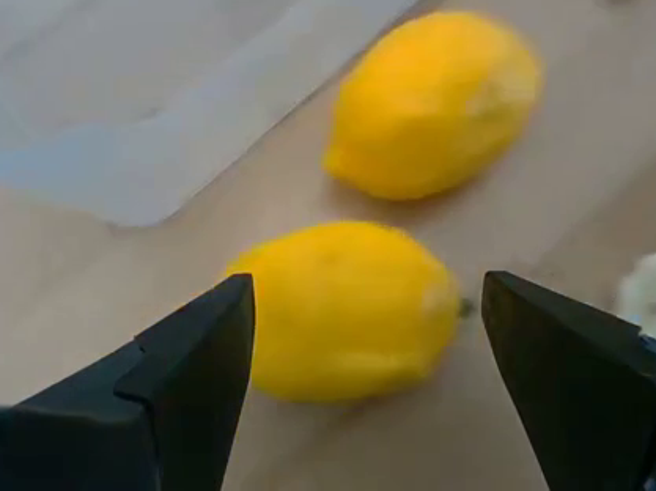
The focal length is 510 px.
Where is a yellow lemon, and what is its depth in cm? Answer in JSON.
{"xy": [442, 87], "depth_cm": 14.1}
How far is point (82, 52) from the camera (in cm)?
19.3
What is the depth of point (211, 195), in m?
0.175
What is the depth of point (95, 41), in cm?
19.5
